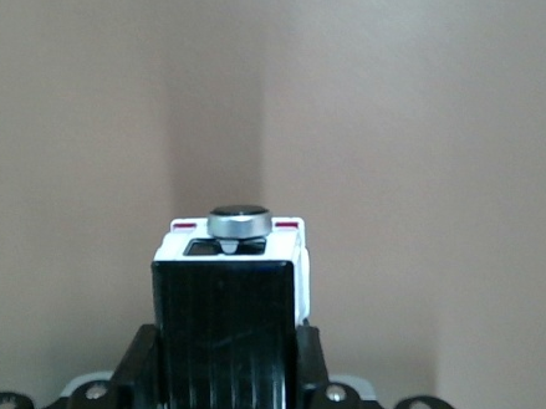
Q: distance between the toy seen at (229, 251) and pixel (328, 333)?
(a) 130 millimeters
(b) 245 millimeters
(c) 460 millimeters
a
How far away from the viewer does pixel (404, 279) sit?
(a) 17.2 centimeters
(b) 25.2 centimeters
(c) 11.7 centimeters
b
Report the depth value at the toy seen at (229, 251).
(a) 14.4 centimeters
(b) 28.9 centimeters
a
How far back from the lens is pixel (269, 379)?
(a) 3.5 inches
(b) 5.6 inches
b
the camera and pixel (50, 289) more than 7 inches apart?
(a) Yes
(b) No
a
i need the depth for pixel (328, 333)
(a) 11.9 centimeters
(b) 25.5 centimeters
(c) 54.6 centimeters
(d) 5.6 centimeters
b
